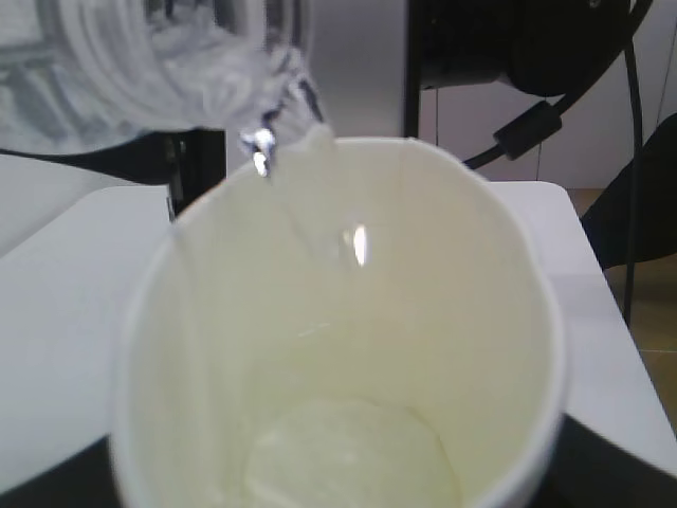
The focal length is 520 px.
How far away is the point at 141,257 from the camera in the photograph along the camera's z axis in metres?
0.516

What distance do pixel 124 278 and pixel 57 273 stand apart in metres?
0.074

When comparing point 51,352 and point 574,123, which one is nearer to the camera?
point 51,352

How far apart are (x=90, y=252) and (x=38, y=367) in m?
0.175

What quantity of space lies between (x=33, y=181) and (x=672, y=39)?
1.791 metres

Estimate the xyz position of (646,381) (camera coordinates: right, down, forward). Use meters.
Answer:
(0.195, 0.092, 0.333)

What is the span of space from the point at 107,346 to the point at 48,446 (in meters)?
0.090

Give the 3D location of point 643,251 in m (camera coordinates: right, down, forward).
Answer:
(0.826, 0.040, 1.423)

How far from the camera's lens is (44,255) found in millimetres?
538

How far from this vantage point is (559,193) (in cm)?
56.9

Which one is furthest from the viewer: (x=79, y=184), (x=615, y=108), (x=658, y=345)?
(x=615, y=108)

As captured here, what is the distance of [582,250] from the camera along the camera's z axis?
18.47 inches

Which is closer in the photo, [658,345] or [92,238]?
[92,238]

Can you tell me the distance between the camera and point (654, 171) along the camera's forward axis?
4.325 feet

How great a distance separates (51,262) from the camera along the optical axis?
52.3cm

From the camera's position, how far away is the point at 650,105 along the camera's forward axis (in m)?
1.717

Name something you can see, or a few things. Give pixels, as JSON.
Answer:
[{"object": "cable", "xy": [529, 121]}]

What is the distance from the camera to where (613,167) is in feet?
6.245
